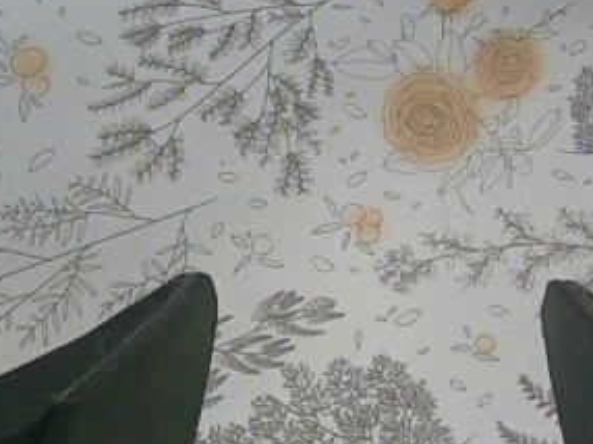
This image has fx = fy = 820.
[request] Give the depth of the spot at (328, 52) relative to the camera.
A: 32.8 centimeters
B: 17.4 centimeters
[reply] A
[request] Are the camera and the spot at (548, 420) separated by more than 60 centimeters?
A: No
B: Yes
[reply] A
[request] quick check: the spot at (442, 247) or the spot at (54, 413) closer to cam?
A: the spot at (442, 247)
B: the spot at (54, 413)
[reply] B
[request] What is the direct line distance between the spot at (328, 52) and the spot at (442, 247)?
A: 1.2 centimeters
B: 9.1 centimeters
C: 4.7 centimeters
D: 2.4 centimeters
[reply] B
